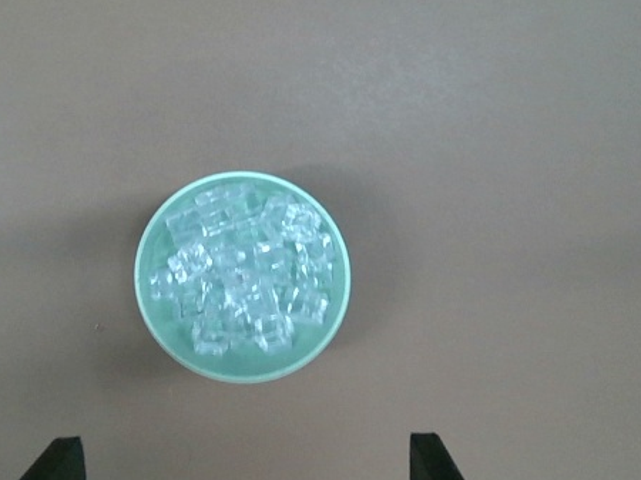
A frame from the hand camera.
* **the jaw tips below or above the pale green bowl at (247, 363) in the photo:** Below.
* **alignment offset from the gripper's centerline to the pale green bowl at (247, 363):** 0.5 inches to the left, then 1.7 inches down.
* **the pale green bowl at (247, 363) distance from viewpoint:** 14.4 inches.
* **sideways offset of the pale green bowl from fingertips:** 0.5 inches to the left.
